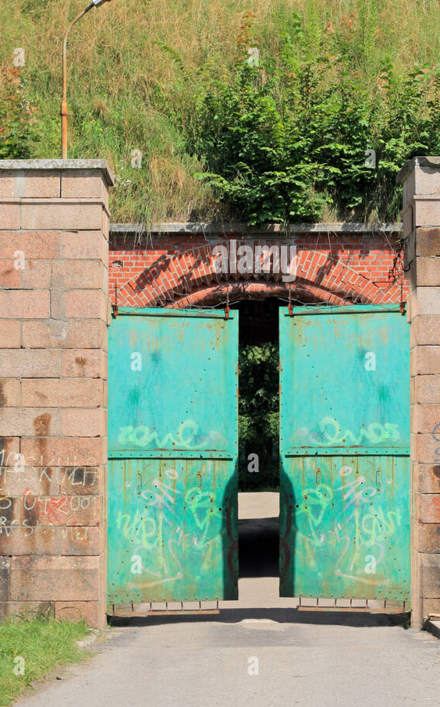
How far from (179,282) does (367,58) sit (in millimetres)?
5263

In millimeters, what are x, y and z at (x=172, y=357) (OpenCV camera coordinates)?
(-483, 42, 10812)

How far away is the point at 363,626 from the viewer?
10749 mm

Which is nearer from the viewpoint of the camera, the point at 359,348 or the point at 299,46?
the point at 359,348

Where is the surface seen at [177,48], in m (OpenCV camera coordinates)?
(-0.66, -4.70, 16.31)

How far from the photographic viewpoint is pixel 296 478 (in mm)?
10781

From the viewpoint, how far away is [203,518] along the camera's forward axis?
423 inches

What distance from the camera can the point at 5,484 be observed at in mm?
10116

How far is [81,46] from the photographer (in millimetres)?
16320

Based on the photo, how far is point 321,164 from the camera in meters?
13.2

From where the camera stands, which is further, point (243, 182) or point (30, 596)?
point (243, 182)

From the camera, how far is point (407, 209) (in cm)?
1067

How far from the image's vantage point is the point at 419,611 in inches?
396

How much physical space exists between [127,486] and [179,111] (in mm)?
6182

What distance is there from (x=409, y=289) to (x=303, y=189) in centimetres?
281

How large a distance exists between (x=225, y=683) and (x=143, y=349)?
3.98 m

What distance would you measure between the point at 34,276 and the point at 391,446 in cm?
389

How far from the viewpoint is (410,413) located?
10546 mm

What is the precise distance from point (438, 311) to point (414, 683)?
12.2ft

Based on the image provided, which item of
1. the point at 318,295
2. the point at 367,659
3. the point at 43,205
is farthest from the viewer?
the point at 318,295

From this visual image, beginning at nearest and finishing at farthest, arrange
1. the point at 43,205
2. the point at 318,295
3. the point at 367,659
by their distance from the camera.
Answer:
the point at 367,659 < the point at 43,205 < the point at 318,295

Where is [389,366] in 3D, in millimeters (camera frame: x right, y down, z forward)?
(1710, 130, 10746)

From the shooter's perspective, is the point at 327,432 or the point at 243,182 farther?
the point at 243,182
